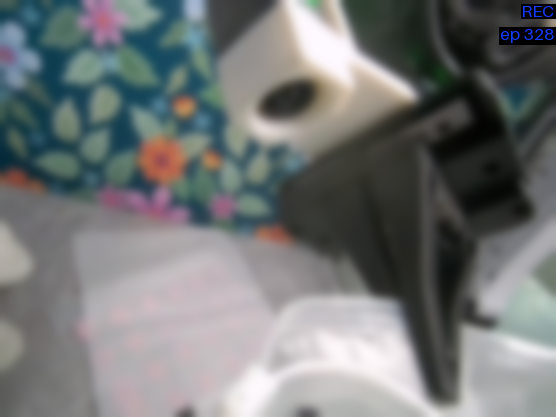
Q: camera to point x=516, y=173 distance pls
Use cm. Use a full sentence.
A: Point x=516, y=173 is at a depth of 15.6 centimeters.
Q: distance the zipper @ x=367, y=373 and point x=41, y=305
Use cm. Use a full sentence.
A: The zipper @ x=367, y=373 and point x=41, y=305 are 43.3 centimeters apart.
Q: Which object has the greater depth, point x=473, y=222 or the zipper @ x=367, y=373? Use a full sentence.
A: Measured from the camera, the farther of point x=473, y=222 and the zipper @ x=367, y=373 is point x=473, y=222.
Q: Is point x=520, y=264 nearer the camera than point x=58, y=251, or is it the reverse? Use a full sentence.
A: Looking at point x=520, y=264 and point x=58, y=251, what sits nearer the lens is point x=520, y=264.
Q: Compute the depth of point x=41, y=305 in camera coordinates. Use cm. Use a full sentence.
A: From the lens, point x=41, y=305 is about 39.8 centimeters away.
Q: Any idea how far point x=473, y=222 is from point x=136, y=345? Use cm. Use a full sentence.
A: The distance separating point x=473, y=222 and point x=136, y=345 is roughly 37.6 centimeters.
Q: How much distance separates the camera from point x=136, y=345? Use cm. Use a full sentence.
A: In camera coordinates, point x=136, y=345 has a depth of 40.2 centimeters.
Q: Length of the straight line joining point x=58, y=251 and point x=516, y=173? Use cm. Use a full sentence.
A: The estimated distance from point x=516, y=173 to point x=58, y=251 is 52.0 centimeters.
